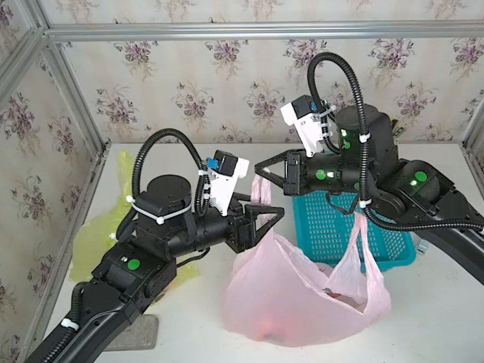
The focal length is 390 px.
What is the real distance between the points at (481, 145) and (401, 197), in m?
0.911
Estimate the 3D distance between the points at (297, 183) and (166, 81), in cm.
69.1
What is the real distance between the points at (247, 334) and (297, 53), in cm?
71.2
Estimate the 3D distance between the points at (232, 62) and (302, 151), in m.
0.577
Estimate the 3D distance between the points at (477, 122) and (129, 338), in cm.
111.7
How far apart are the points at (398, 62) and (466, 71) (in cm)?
19.6
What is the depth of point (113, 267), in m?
0.494
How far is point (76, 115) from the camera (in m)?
1.112
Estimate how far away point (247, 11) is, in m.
0.955
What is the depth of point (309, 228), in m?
1.028
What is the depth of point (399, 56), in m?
1.053
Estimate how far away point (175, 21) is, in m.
0.967
